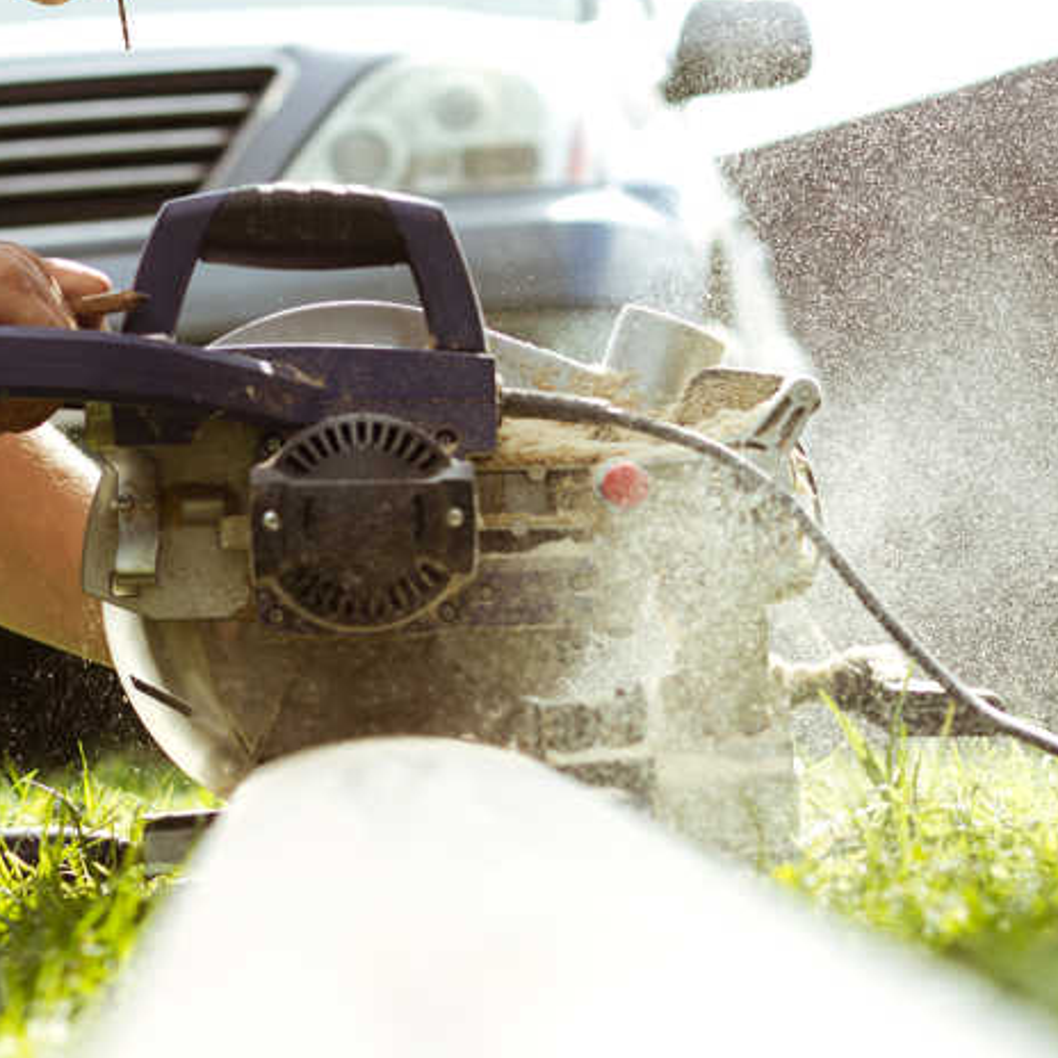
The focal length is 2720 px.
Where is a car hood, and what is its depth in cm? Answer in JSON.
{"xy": [245, 35], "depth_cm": 392.4}
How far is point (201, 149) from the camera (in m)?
3.886
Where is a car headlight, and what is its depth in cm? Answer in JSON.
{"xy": [448, 133], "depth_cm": 377.0}
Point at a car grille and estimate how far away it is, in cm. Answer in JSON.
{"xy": [55, 147], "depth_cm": 387.5}
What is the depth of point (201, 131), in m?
3.907
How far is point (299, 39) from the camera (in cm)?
389.0
